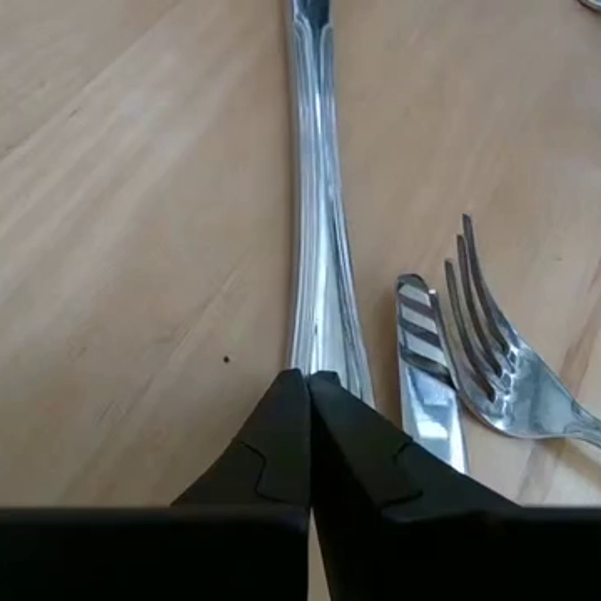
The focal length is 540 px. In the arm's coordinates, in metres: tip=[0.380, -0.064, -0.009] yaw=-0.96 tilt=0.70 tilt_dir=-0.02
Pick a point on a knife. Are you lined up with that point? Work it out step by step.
Knife: at (426, 384)
Going straight down, the gripper lands at: (305, 400)
Offset right in the picture ≈ 0.027 m
Offset up in the picture ≈ 0.003 m
Picture right, in the arm's axes = (cos(yaw), sin(yaw)) = (cos(-0.96), sin(-0.96)) = (0.574, -0.819)
Picture up, in the arm's axes = (-sin(yaw), cos(yaw)) = (0.819, 0.574)
Move = offset right * picture right + offset up * picture up = 0.027 * (0.574, -0.819) + 0.003 * (0.819, 0.574) = (0.018, -0.020) m
New position = tip + move = (0.380, -0.064) + (0.018, -0.020) = (0.398, -0.084) m
Distance to move = sqrt(0.018^2 + (-0.020)^2) = 0.027 m
Lined up (within 0.02 m)? 0.027 >= 0.02, so no
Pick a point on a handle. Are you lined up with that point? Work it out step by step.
Handle: at (326, 328)
Going straight down, the gripper lands at: (305, 400)
Offset right in the picture ≈ 0.003 m
Offset up in the picture ≈ 0.014 m
Picture right, in the arm's axes = (cos(yaw), sin(yaw)) = (cos(-0.96), sin(-0.96)) = (0.574, -0.819)
Picture up, in the arm's axes = (-sin(yaw), cos(yaw)) = (0.819, 0.574)
Move = offset right * picture right + offset up * picture up = 0.003 * (0.574, -0.819) + 0.014 * (0.819, 0.574) = (0.013, 0.006) m
New position = tip + move = (0.380, -0.064) + (0.013, 0.006) = (0.393, -0.058) m
Distance to move = sqrt(0.013^2 + 0.006^2) = 0.014 m
Lined up (within 0.02 m)? 0.014 < 0.02, so yes
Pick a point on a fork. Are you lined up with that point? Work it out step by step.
Fork: at (515, 394)
Going straight down, the gripper lands at: (305, 400)
Offset right in the picture ≈ 0.051 m
Offset up in the picture ≈ 0.001 m
Picture right, in the arm's axes = (cos(yaw), sin(yaw)) = (cos(-0.96), sin(-0.96)) = (0.574, -0.819)
Picture up, in the arm's axes = (-sin(yaw), cos(yaw)) = (0.819, 0.574)
Move = offset right * picture right + offset up * picture up = 0.051 * (0.574, -0.819) + 0.001 * (0.819, 0.574) = (0.030, -0.041) m
New position = tip + move = (0.380, -0.064) + (0.030, -0.041) = (0.410, -0.105) m
Distance to move = sqrt(0.030^2 + (-0.041)^2) = 0.051 m
Lined up (within 0.02 m)? 0.051 >= 0.02, so no
